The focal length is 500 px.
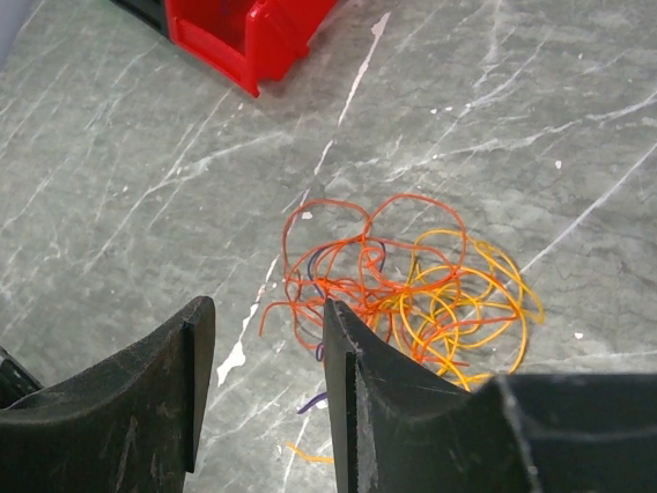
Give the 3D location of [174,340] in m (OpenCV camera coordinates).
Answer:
(-0.033, 0.020, 0.104)

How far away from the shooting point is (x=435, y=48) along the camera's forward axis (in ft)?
1.262

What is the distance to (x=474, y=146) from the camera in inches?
14.03

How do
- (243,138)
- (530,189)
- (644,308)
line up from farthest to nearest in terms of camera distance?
(243,138), (530,189), (644,308)

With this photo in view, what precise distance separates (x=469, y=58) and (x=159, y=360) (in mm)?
347

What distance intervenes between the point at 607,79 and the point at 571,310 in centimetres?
15.0

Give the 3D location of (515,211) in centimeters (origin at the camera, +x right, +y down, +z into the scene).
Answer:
(12.1, -2.3, 33.7)

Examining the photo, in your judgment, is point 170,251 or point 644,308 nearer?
point 644,308

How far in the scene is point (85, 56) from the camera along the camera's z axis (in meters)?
0.555

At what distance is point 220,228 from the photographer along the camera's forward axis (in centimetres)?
42.7

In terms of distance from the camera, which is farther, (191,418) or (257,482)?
(257,482)

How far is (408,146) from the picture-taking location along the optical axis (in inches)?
14.79

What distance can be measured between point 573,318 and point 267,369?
0.692ft

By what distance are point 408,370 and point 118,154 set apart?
0.482 meters

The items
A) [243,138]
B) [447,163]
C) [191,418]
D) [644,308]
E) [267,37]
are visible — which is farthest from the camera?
[243,138]

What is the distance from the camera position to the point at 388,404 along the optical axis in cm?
7.0

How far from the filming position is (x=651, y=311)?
296mm

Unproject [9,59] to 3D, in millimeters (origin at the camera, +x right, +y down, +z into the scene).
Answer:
(-416, -244, 618)

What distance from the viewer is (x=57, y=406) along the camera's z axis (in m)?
0.068

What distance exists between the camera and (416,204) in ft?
1.194

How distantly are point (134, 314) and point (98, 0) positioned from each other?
0.383 m

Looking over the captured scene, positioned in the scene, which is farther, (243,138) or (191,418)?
(243,138)

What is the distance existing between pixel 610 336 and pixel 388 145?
19.2 cm
